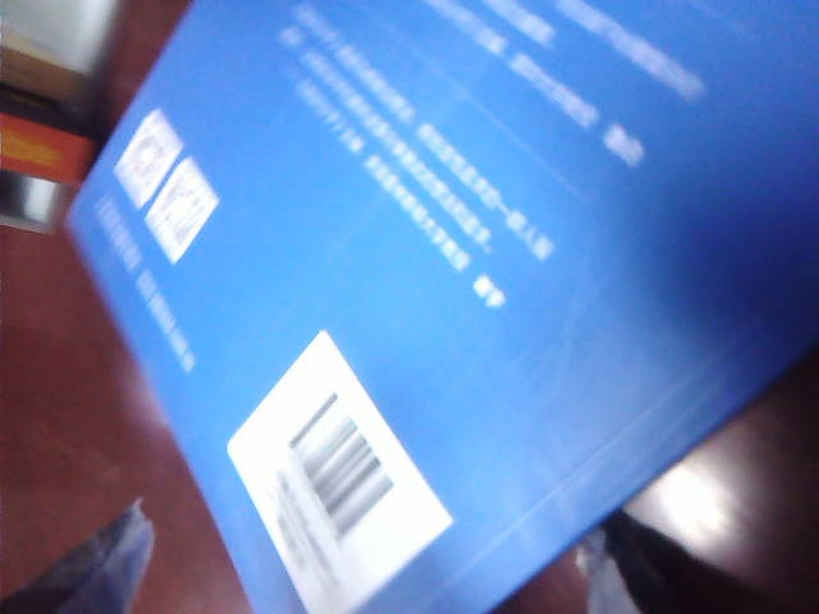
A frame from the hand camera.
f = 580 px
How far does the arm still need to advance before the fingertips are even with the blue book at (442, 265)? 0.034 m forward.
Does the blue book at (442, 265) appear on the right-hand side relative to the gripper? Yes.
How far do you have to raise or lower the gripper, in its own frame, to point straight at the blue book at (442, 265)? 0.034 m up.
